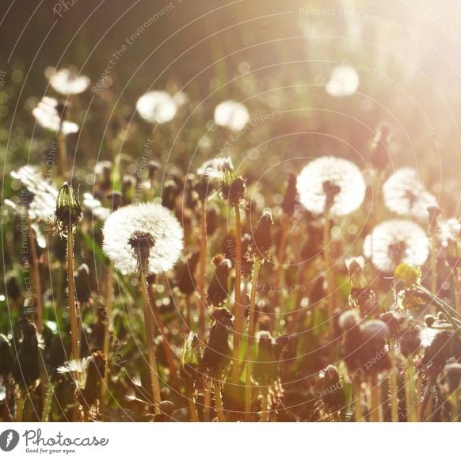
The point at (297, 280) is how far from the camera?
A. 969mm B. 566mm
B.
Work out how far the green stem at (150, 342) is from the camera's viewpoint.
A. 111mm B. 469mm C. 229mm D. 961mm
B.
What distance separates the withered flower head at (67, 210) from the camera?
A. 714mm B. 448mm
B.
